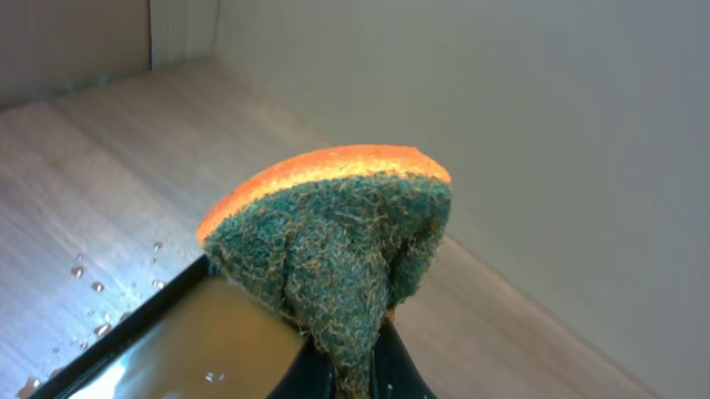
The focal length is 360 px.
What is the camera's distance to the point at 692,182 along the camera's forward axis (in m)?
0.35

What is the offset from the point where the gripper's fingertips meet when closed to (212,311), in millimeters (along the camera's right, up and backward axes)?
(-149, -83, -280)

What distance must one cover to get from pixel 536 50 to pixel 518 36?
0.92 inches

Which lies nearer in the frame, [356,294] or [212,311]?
[356,294]

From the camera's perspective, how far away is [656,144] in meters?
0.35

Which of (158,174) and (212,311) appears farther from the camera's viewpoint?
(158,174)

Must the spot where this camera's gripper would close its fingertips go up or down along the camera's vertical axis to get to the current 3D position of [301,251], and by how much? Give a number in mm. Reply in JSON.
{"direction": "up", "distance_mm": 23}

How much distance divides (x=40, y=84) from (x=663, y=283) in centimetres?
80.8

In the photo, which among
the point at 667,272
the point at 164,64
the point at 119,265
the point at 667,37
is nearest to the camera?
the point at 667,37

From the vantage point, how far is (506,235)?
50.6 cm

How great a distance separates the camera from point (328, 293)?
0.239ft

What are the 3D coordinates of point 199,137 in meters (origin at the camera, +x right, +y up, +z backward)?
(-0.224, 0.090, -0.515)

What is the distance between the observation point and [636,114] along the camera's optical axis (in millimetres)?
350

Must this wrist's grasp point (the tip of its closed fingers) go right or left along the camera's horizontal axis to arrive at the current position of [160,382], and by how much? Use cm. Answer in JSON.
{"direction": "left", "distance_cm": 17.5}

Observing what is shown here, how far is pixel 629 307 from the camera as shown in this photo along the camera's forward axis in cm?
46.4

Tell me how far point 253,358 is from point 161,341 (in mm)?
88

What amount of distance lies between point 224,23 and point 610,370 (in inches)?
31.44

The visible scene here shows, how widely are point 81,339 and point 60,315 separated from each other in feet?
0.10

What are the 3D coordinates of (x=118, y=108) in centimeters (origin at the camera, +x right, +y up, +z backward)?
(-32.9, 12.8, -49.5)

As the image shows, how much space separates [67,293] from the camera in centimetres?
33.9

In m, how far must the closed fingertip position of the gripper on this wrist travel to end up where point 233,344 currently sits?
0.32

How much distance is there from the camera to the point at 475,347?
47.0cm

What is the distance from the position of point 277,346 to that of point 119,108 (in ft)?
1.29

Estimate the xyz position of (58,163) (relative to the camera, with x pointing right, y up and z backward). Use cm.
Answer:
(-34.6, 4.3, -41.5)

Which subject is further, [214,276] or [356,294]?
[214,276]

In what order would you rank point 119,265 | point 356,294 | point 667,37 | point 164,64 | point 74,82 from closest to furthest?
point 356,294, point 667,37, point 119,265, point 74,82, point 164,64

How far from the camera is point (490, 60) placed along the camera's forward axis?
1.295 feet
